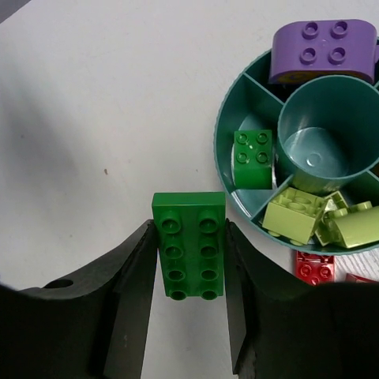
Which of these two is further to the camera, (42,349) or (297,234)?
(297,234)

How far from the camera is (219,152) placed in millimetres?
223

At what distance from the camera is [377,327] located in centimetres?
3.0

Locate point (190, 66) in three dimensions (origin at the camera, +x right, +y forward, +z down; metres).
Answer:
(0.001, 0.330, -0.130)

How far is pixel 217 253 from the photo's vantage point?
0.14 metres

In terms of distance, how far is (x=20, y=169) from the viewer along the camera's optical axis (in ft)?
1.22

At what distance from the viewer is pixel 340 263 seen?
0.27 meters

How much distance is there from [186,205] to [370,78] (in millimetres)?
135

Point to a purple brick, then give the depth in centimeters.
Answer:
[323,49], 17.6 centimeters

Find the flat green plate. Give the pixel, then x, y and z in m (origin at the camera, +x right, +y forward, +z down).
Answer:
(188, 246), at (0.000, 0.142, 0.026)

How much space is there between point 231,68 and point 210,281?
238mm

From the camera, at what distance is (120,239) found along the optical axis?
0.33 metres

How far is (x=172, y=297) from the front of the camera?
0.16m

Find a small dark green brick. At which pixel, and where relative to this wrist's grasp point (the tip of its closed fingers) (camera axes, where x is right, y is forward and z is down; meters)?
(253, 159), offset (0.051, 0.101, -0.044)

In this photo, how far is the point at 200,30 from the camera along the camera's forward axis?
1.090ft

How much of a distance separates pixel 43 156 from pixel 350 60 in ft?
1.07

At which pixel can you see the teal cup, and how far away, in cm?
[223, 178], 21.5 cm

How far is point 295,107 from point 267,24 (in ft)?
0.54

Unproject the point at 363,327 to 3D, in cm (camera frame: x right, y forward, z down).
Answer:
(1.8, 3.0, 1.4)

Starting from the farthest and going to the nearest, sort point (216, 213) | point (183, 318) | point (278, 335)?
1. point (183, 318)
2. point (216, 213)
3. point (278, 335)

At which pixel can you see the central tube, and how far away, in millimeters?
(335, 131), 243 millimeters

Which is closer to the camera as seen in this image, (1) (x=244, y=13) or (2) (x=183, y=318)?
(2) (x=183, y=318)
